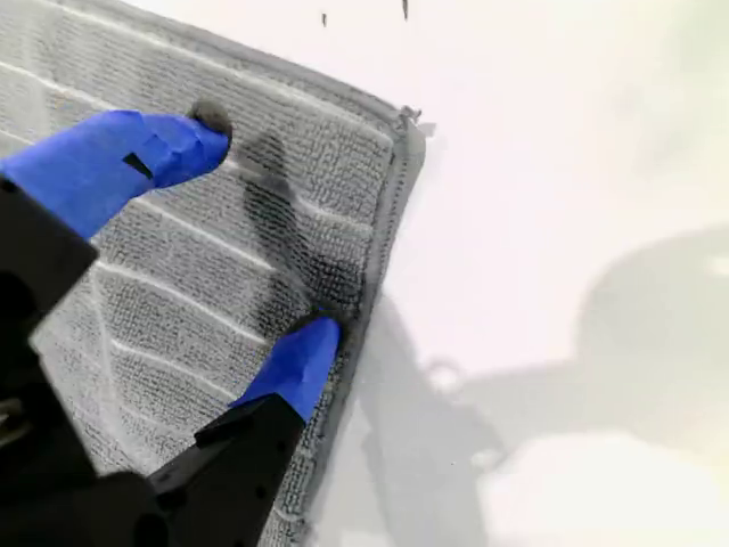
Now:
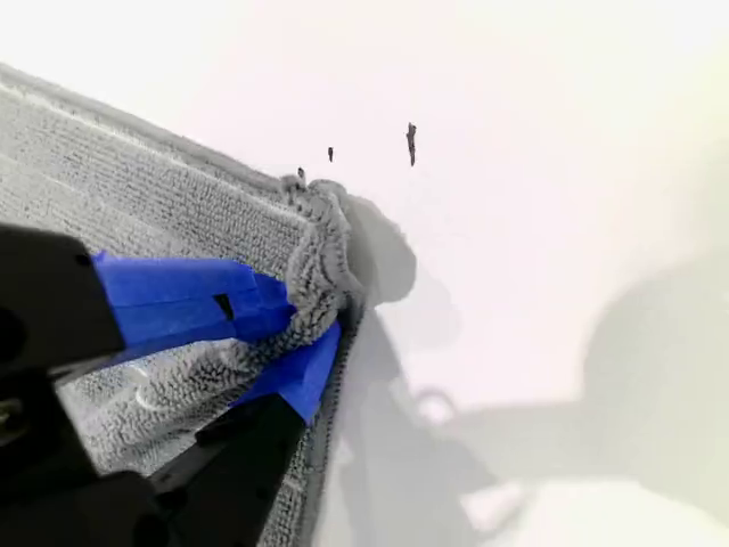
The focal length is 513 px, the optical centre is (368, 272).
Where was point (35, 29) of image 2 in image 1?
out of view
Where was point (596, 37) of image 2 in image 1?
out of view
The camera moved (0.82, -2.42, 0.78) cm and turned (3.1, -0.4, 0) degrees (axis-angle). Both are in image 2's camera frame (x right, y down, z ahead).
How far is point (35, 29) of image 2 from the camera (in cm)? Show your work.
Same point in image 1: out of view, so can't triangulate
Depth ≈ 17.4 cm
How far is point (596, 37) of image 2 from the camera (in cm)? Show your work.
Same point in image 1: out of view, so can't triangulate
Depth ≈ 10.0 cm
